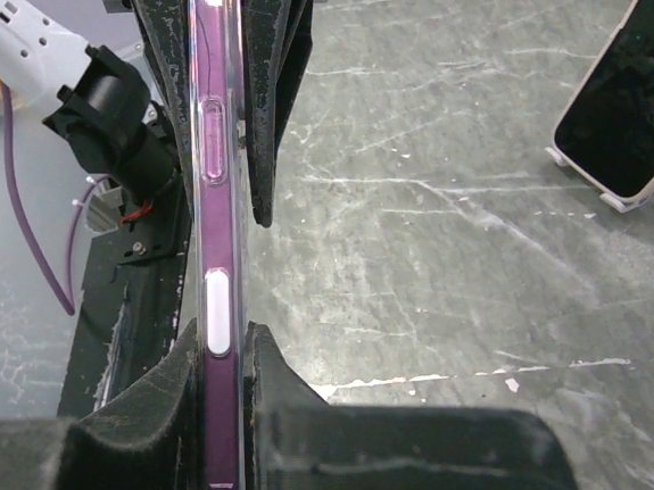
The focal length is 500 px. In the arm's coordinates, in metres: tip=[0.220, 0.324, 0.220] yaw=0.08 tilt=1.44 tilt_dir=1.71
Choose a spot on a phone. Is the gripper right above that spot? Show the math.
Phone: at (646, 102)
Where the gripper would land: (385, 461)
Error right in the image ≈ 0.189 m
Error up in the image ≈ 0.172 m
Image right, in the arm's axes = (cos(yaw), sin(yaw)) = (cos(0.08), sin(0.08)) = (0.997, 0.080)
Image up, in the arm's axes = (-sin(yaw), cos(yaw)) = (-0.080, 0.997)
Move = error right × image right + error up × image up = 0.189 × (0.997, 0.080) + 0.172 × (-0.080, 0.997) = (0.175, 0.187) m
Goal = tip + move = (0.220, 0.324) + (0.175, 0.187) = (0.395, 0.511) m
Distance to move = √(0.175² + 0.187²) = 0.256 m
Lined up (within 0.02 m)? 0.256 ≥ 0.02, so no
